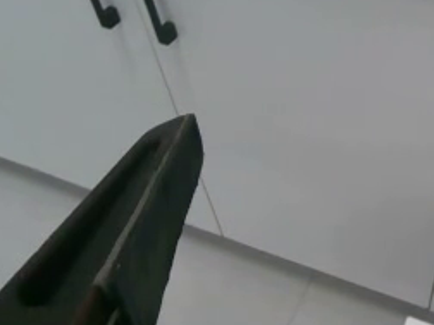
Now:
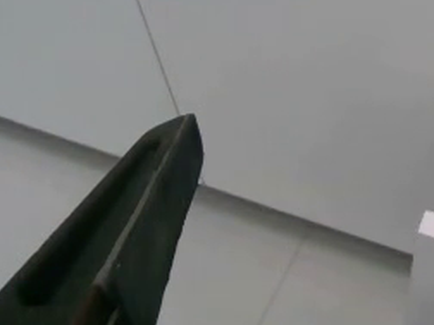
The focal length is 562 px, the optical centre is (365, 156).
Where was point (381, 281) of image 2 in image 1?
[377, 318]
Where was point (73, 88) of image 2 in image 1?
[109, 157]
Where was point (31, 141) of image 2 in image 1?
[64, 189]
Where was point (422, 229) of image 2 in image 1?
out of view
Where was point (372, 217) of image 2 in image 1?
[369, 270]
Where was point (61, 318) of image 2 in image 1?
on the gripper
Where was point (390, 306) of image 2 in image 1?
out of view
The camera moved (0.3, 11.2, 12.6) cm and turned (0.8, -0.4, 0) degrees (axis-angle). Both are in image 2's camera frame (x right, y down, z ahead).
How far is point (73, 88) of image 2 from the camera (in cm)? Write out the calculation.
Same point in image 1: (109, 157)
Lens distortion: small
Corrected for the turn = (109, 157) rotated by (-0.8, 0.4, 0) degrees = (114, 165)
Shift in y = 165 - 88 = 77 px
Pixels from centre = 165 - 156 = 9 px
Depth = (focal length * move down - pixels from centre * move ahead) / shift = (562 * 11.2 - 9 * 12.6) / 77 = (6294.4 - 113.4) / 77 = 6181 / 77 = 80.3 cm
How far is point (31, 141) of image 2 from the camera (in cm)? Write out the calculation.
Same point in image 1: (64, 189)
Lens distortion: small
Corrected for the turn = (64, 189) rotated by (-0.8, 0.4, 0) degrees = (69, 197)
Shift in y = 197 - 141 = 56 px
Pixels from centre = 197 - 156 = 41 px
Depth = (focal length * move down - pixels from centre * move ahead) / shift = (562 * 11.2 - 41 * 12.6) / 56 = (6294.4 - 516.6) / 56 = 5777.8 / 56 = 103.2 cm
